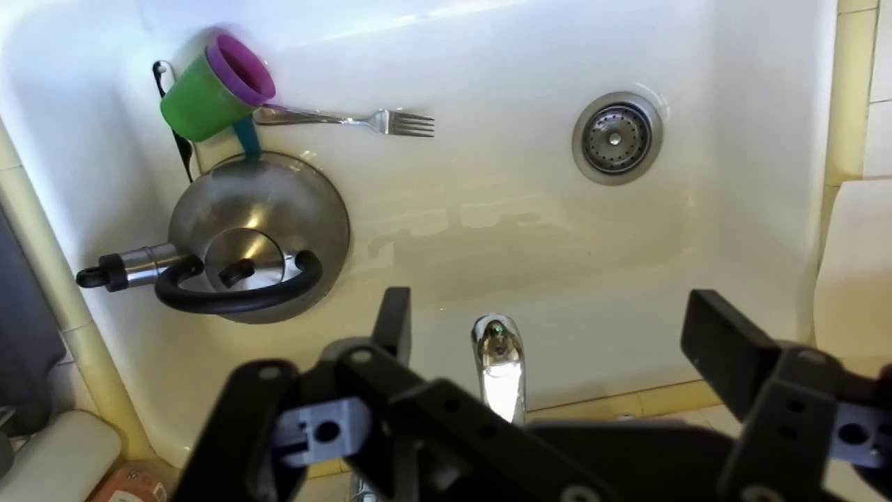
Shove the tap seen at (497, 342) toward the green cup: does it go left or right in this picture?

left

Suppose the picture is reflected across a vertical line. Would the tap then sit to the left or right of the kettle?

left

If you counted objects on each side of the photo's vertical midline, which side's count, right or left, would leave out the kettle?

right

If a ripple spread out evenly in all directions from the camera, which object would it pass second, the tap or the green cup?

the green cup

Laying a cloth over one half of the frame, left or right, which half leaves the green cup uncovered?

right

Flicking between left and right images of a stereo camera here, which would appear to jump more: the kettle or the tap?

the tap

